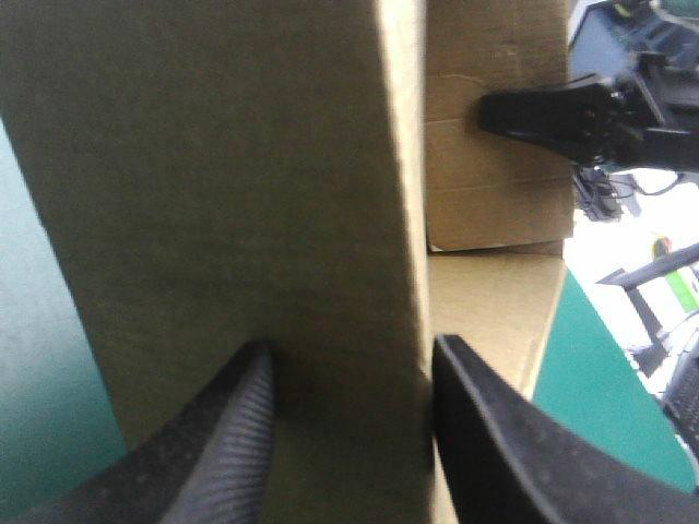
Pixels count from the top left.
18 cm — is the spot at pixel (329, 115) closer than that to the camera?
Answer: yep
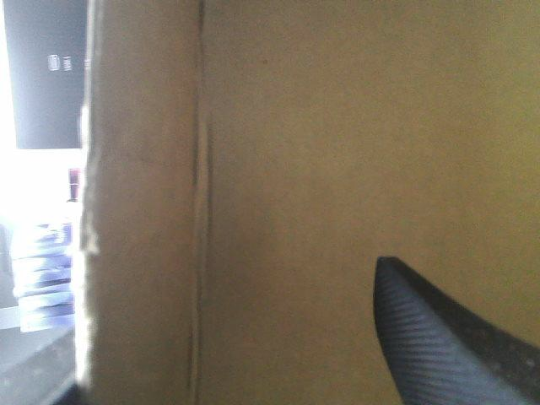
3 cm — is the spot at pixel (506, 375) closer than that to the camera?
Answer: nope
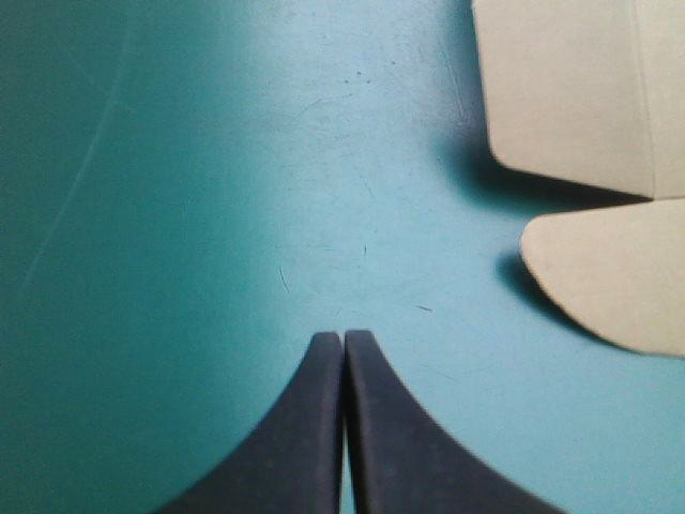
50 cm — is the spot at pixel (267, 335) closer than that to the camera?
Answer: yep
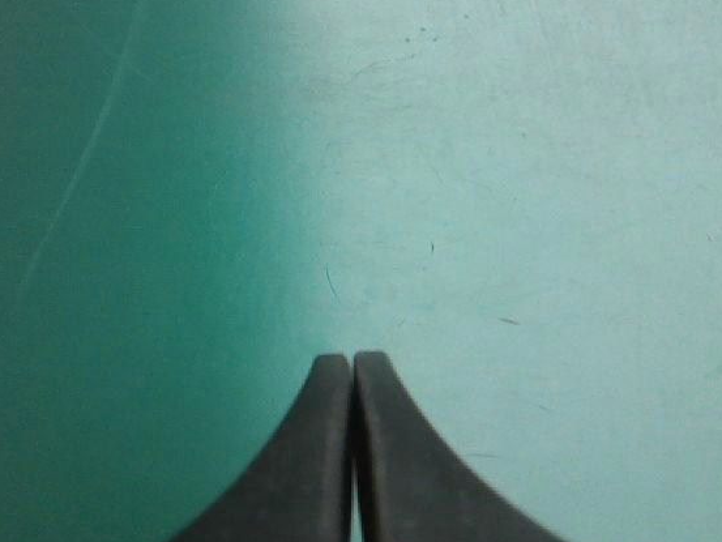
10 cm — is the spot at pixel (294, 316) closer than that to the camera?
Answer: nope
